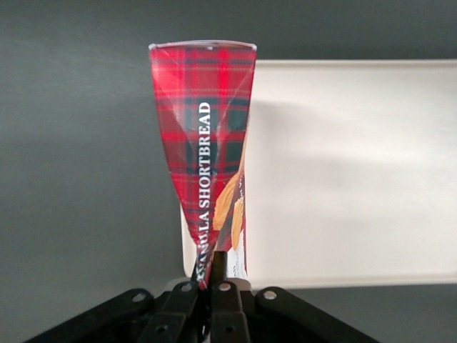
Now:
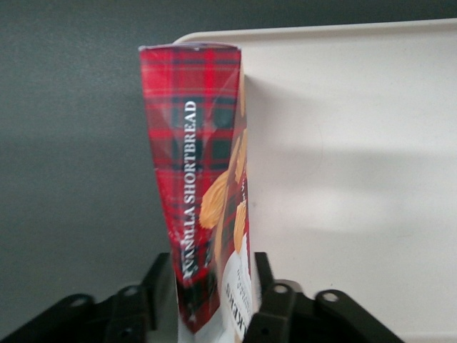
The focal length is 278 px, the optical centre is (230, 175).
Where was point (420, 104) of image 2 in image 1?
[349, 114]
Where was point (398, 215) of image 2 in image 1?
[336, 188]
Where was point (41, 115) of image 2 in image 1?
[91, 111]
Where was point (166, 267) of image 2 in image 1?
on the gripper
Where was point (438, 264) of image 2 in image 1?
[361, 222]
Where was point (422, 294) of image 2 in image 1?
[351, 243]
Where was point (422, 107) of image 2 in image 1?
[350, 116]
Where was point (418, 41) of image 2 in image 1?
[347, 74]
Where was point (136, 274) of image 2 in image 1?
[153, 228]
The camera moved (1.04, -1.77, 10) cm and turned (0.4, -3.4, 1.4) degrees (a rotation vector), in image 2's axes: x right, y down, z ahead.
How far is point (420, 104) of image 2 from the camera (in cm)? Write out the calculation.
Same point in image 1: (349, 114)
Lens distortion: small
Without the rotation = (349, 114) rotated by (-0.4, 3.4, -1.4) degrees = (367, 111)
Shift in x = 367 - 420 = -53 px
Pixels from centre = 367 - 230 = 137 px
Depth = (focal length * move right - pixels from centre * move ahead) / shift = (278 * 1.04 - 137 * 10) / (-53) = (289.12 - 1370) / (-53) = -1080.88 / (-53) = 20.4 cm
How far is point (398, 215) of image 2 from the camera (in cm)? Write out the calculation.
Same point in image 1: (336, 188)
Lens distortion: small
Without the rotation = (336, 188) rotated by (-0.4, 3.4, -1.4) degrees = (356, 187)
Shift in x = 356 - 398 = -42 px
Pixels from centre = 356 - 230 = 126 px
Depth = (focal length * move right - pixels from centre * move ahead) / shift = (278 * 1.04 - 126 * 10) / (-42) = (289.12 - 1260) / (-42) = -970.88 / (-42) = 23.1 cm
